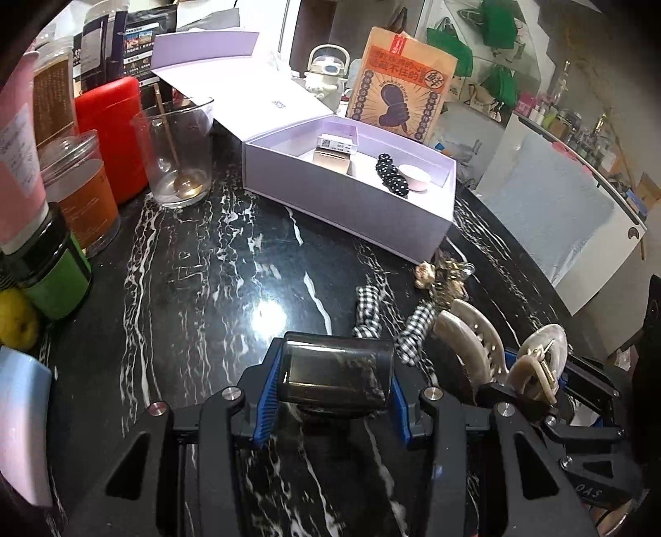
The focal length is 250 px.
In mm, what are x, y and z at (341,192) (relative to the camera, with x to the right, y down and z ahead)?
(11, -80, 225)

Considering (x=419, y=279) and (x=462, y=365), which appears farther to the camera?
(x=419, y=279)

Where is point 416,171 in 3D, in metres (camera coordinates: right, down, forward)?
(0.130, -0.163, 0.341)

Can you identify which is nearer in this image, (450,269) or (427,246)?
(450,269)

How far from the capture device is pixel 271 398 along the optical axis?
0.083 m

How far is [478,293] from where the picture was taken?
0.759 ft

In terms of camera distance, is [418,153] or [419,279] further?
[418,153]

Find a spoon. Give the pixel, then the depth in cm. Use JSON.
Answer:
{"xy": [186, 184], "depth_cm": 21.8}

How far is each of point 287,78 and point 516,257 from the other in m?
0.479

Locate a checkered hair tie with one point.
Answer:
(368, 312)

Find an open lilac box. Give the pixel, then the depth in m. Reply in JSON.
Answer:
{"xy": [351, 194], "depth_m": 0.222}

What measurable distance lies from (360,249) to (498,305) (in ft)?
0.526

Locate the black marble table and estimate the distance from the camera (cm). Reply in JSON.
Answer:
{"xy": [198, 281], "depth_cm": 18.2}

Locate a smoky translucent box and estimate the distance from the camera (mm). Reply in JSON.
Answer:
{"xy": [335, 374], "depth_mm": 90}

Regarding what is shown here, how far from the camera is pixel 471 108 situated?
1685 mm

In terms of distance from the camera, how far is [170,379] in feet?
0.426

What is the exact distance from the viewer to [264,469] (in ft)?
0.359

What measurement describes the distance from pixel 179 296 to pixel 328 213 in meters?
0.158

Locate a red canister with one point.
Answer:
(112,136)

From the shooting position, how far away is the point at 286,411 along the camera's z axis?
0.135 metres

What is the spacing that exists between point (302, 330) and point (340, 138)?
0.776ft

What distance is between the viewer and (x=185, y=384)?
13.1 centimetres

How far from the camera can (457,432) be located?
57mm
